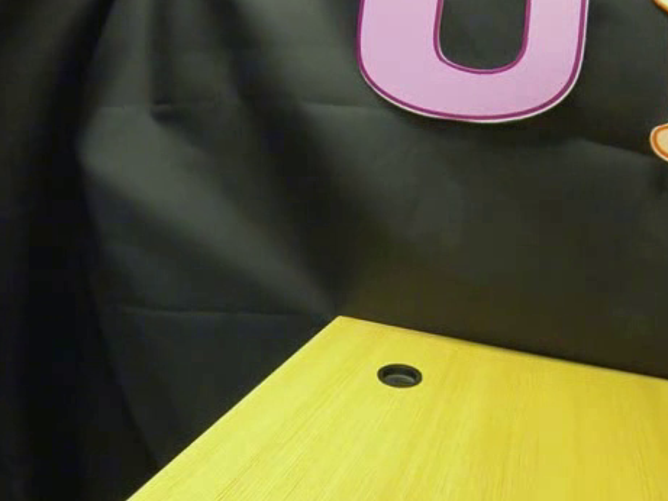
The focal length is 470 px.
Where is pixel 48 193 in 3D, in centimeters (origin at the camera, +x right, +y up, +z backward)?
(-45.3, 12.5, -63.6)

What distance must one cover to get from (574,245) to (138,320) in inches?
27.01

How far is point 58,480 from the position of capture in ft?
1.97

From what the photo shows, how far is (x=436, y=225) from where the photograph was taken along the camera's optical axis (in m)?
0.61

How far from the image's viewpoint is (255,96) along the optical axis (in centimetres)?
63.8

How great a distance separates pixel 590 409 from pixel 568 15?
568 millimetres

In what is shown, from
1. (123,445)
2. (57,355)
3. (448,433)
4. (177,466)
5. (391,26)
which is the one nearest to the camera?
(177,466)

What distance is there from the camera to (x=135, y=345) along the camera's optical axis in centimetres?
74.5

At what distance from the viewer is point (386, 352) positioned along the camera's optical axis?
0.61 m

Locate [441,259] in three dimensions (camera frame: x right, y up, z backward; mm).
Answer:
(146, -13, -625)

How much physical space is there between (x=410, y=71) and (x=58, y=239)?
1.941ft

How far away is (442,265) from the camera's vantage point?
62.7 centimetres

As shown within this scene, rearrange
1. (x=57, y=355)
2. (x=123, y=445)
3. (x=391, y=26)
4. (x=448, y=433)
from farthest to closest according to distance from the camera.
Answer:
(x=123, y=445)
(x=57, y=355)
(x=391, y=26)
(x=448, y=433)

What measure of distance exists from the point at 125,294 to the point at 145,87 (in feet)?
1.26

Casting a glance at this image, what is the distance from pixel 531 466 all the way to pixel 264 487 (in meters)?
0.26

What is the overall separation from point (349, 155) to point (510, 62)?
9.98 inches

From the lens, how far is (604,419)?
17.84 inches

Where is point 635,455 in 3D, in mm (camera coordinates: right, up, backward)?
(328, -243, -380)

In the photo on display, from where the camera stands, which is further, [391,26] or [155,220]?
[155,220]

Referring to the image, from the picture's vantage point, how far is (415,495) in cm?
34.0

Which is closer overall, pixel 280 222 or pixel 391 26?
pixel 391 26

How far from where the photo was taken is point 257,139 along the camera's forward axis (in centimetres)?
65.7

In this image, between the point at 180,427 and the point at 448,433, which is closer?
the point at 448,433
